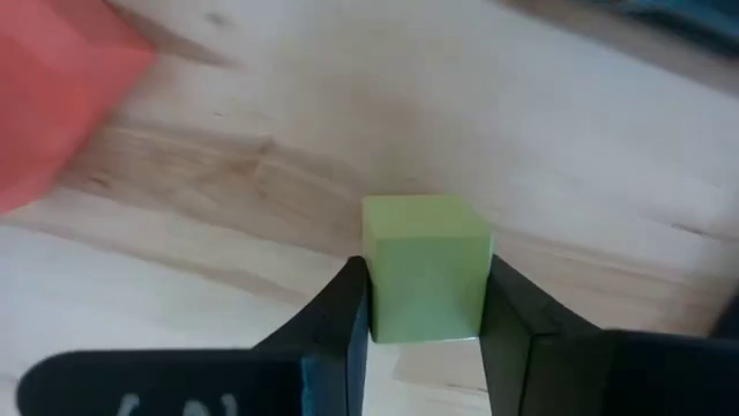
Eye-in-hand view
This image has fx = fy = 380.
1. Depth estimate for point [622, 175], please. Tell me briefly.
11.9 cm or so.
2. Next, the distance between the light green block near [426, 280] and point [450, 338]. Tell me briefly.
approx 1.8 cm
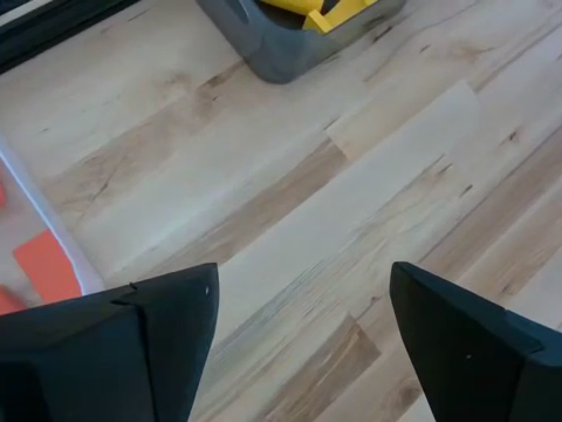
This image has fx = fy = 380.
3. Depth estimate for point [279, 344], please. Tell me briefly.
28.5 cm or so.
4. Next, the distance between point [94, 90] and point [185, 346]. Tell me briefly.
approx 29.1 cm
